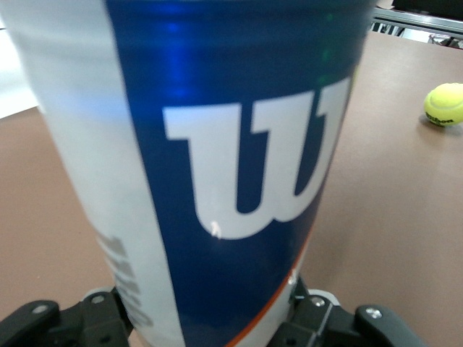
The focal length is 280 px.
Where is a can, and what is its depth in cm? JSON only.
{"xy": [193, 113], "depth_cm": 4.1}
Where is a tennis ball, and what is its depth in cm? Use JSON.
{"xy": [444, 100], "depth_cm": 43.3}
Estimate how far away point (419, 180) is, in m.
0.35
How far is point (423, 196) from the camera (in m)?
0.32
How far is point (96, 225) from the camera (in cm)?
6.6
